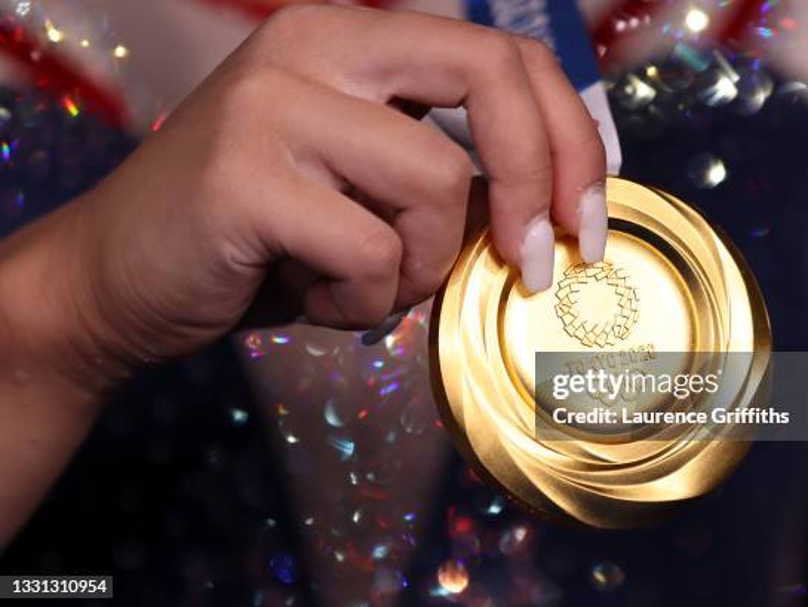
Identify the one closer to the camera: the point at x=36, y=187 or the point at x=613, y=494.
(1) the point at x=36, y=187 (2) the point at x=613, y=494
2
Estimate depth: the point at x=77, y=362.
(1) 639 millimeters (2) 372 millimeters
2
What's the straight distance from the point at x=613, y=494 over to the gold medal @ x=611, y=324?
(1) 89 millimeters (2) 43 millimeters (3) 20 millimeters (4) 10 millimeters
2
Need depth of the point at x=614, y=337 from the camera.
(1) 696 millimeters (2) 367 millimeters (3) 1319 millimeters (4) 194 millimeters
2
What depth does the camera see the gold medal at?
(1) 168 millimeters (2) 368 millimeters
2
